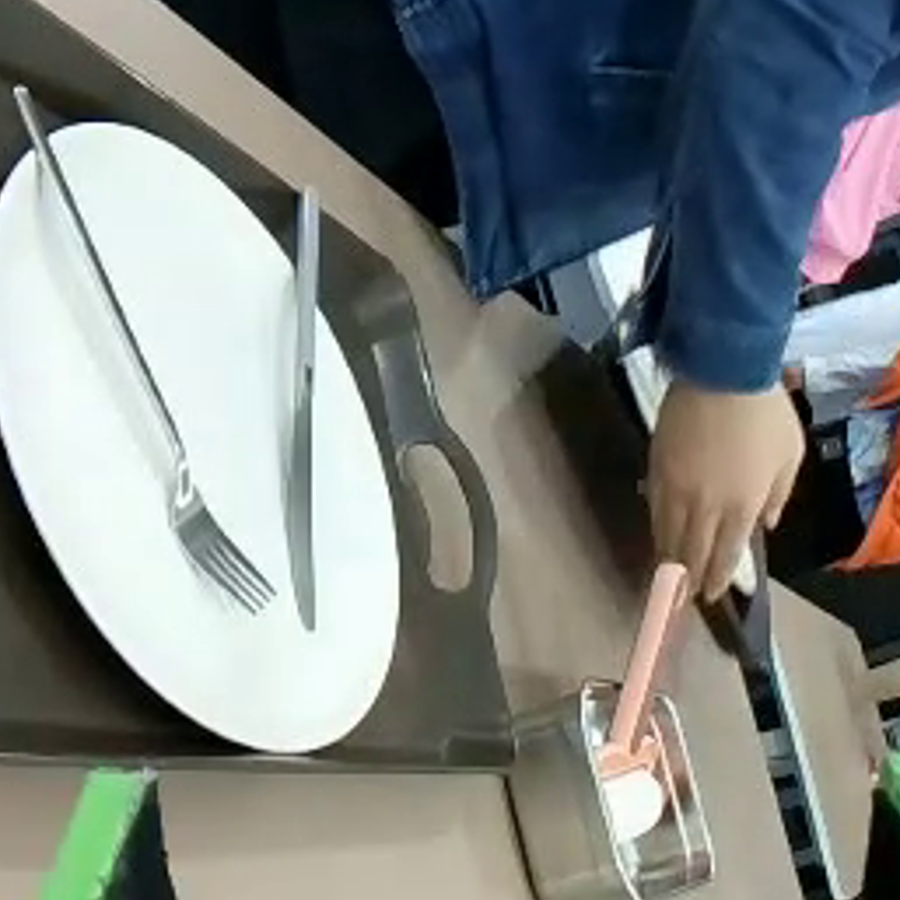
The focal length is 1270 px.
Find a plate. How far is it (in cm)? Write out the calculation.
Position in the image: (204, 281)
Edges: (53, 134), (324, 745)
Apparent span = √((324 - 53)² + (745 - 134)²) = 668 px
Physical span ≈ 25.0 cm
Depth = focal length · physical span / apparent span = 1270 · 25.0 / 668 = 47.5 cm
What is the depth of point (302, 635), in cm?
49.8
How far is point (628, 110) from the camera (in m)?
0.803
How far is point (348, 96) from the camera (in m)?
0.807
